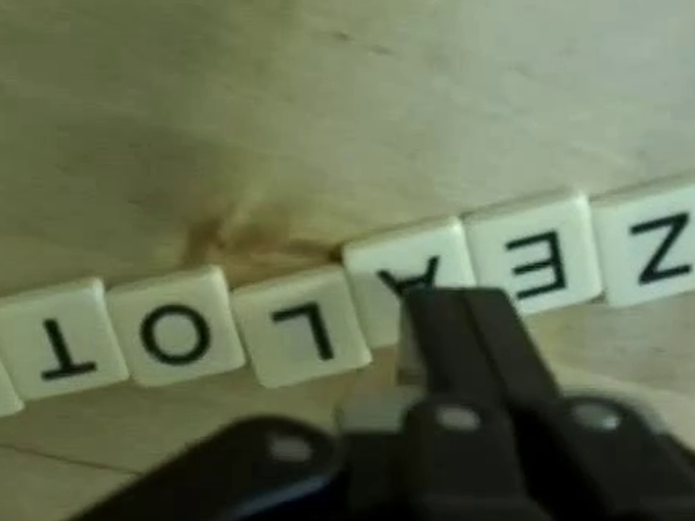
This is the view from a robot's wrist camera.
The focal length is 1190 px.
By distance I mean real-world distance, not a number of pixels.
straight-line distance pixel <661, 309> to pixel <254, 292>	6.6 centimeters
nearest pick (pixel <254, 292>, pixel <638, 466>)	Pixel <638, 466>
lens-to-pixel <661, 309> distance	19.8 centimeters
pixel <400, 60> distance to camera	17.1 centimeters
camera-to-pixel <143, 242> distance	18.2 centimeters
